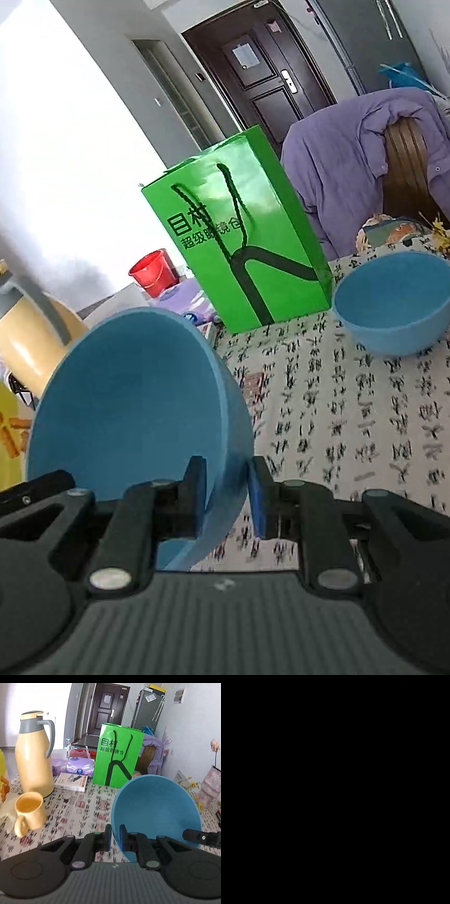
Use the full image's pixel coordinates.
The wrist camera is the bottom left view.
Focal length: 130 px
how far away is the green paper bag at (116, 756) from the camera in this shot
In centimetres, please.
51 centimetres
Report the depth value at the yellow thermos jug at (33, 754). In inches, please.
13 inches
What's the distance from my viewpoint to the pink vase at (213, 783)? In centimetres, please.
52 centimetres
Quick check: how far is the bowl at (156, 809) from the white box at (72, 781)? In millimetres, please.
404 millimetres
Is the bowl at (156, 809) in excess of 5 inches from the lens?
yes
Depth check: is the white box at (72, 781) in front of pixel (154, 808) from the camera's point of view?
no
